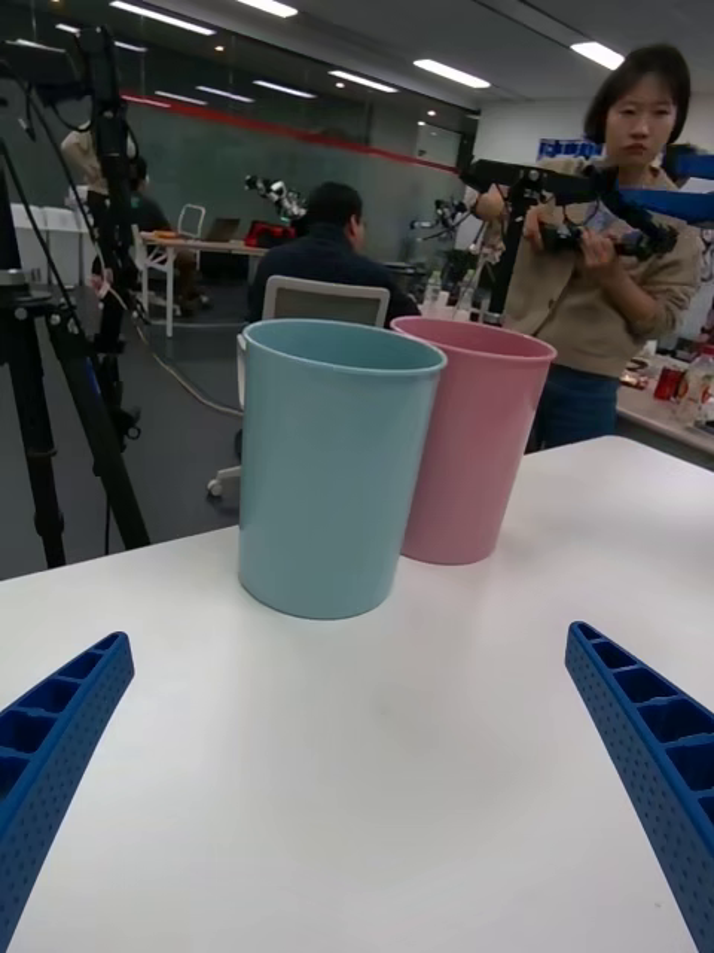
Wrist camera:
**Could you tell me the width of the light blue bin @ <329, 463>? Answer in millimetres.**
about 134mm

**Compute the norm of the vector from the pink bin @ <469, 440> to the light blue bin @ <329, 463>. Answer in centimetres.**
about 16cm

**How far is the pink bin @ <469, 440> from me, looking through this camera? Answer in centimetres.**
about 51cm

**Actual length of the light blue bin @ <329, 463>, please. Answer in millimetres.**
about 252mm

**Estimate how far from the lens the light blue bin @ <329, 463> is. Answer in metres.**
about 0.40m

